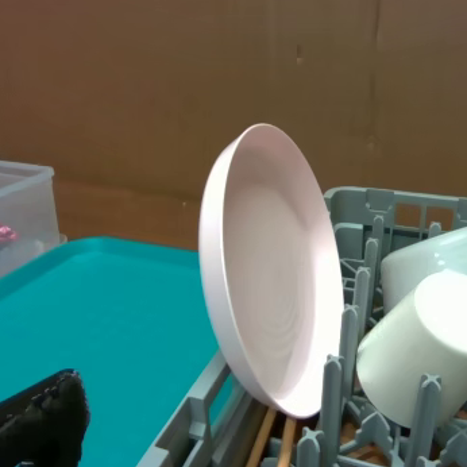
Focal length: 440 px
the plate at pixel [269, 269] left/right of gripper: Left.
the cup at pixel [432, 346] lateral displacement relative to the gripper: Right by 7.3 cm.
required lateral move for the chopsticks at pixel [269, 446]: Left.
Wrist image vertical direction from the gripper axis for the chopsticks at pixel [269, 446]: Down.
